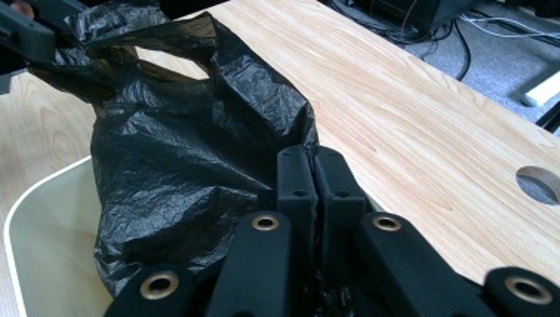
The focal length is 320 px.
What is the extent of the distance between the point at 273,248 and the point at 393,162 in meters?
0.327

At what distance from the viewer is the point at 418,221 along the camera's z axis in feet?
1.040

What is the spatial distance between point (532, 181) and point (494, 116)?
0.100 metres

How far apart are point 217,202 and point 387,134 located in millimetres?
314

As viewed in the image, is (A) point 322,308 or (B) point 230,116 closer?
(A) point 322,308

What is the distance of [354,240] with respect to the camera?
2.98 inches

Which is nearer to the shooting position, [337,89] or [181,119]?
[181,119]

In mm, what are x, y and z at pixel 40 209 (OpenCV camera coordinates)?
(-130, 28, 171)

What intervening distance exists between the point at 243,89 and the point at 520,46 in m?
1.944

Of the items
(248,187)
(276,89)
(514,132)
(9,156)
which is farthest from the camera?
(514,132)

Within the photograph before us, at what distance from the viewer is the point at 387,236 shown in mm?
68

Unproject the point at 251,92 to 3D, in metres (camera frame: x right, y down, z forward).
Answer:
(-0.013, -0.030, 0.149)

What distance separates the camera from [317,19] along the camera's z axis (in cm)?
55.4

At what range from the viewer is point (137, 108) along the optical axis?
0.162 meters

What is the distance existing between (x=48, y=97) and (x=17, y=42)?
0.276 m

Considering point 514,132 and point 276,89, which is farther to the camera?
point 514,132

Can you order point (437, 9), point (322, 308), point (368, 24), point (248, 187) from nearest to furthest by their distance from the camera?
point (322, 308), point (248, 187), point (437, 9), point (368, 24)

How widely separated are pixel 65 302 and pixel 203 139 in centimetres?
12.0

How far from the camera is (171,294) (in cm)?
5.5

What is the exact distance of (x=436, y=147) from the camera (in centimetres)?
37.7

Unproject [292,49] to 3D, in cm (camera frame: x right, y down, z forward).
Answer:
(1.9, -16.9, 49.9)

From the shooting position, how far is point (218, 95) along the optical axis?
6.39 inches

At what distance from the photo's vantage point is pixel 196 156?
0.137 m
